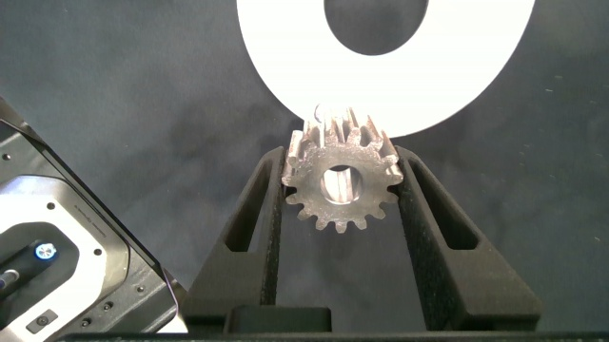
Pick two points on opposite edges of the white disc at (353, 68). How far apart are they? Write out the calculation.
Actual span ≈ 12.4 cm
Edge pixels: (256, 68), (500, 68)
Span in pixels = 500 - 256 = 244 px
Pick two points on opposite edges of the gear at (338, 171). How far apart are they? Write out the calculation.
Actual span ≈ 3.9 cm
Edge pixels: (284, 184), (397, 157)
Span in pixels = sqrt((397 - 284)^2 + (184 - 157)^2) = 116 px
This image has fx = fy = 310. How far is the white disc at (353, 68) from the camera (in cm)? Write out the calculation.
Depth = focal length * actual span / span in pixels = 310 * 12.4 / 244 = 15.8 cm
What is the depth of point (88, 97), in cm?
19.9
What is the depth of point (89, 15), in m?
0.179
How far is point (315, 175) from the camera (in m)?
0.105
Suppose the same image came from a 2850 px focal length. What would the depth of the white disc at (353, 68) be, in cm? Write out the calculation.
Depth = focal length * actual span / span in pixels = 2850 * 12.4 / 244 = 144.8 cm
